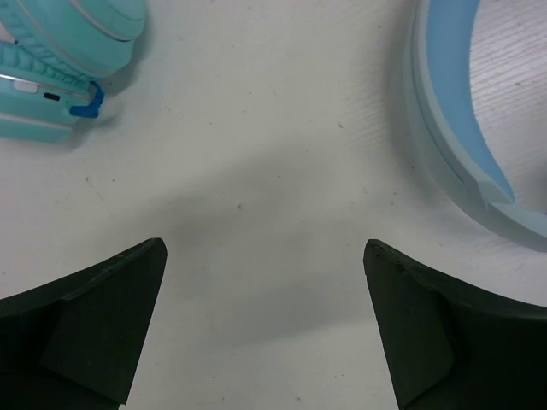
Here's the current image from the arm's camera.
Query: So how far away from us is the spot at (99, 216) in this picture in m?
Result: 0.261 metres
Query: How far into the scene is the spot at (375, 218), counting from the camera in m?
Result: 0.215 metres
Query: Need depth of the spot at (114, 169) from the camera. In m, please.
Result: 0.250 metres
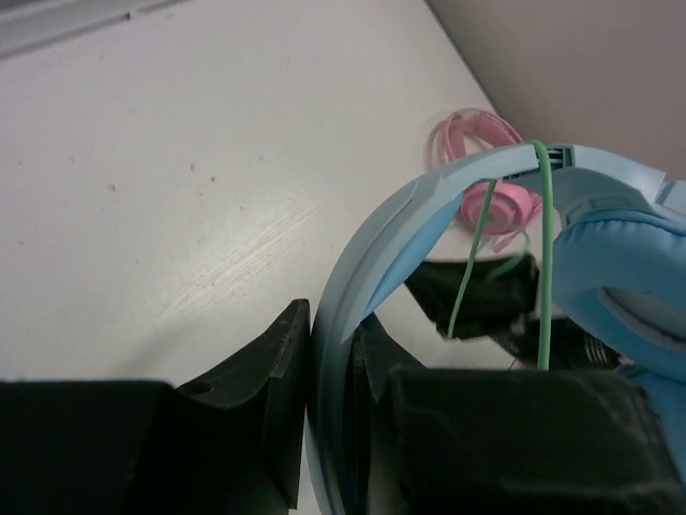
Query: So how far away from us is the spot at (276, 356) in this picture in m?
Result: 0.092 metres
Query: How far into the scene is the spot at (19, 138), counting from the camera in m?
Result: 0.413 metres
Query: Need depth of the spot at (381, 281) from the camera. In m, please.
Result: 0.119 metres
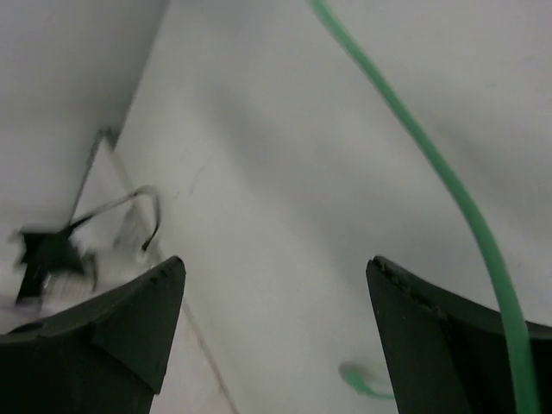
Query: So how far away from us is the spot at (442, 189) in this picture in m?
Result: 0.245 metres
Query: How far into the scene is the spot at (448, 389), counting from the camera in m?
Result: 0.078 metres
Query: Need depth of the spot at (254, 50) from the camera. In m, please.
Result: 0.398 metres
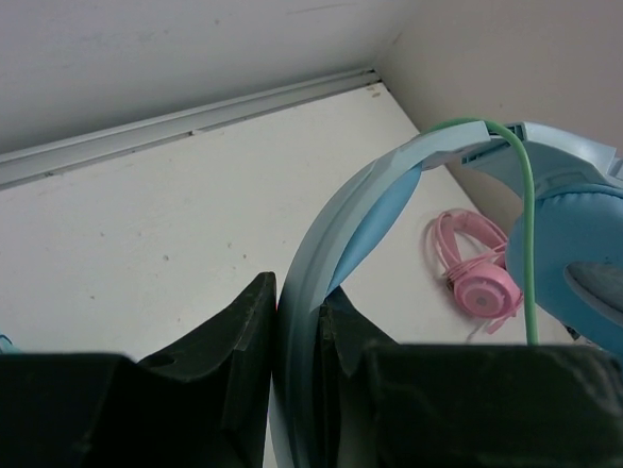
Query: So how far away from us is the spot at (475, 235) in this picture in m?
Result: 0.809 metres
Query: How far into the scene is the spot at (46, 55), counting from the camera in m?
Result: 0.458 metres
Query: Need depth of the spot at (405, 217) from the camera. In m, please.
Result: 0.779 metres
